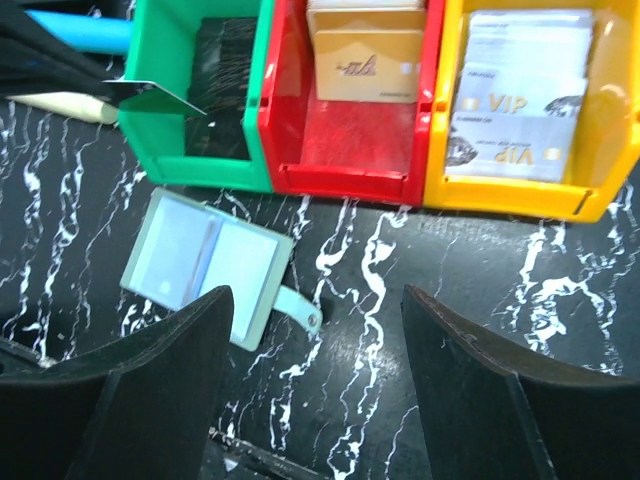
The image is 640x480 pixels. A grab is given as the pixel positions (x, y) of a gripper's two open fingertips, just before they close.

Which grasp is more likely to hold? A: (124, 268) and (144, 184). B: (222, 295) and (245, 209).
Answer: B

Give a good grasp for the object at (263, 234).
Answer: [[218, 297], [249, 209]]

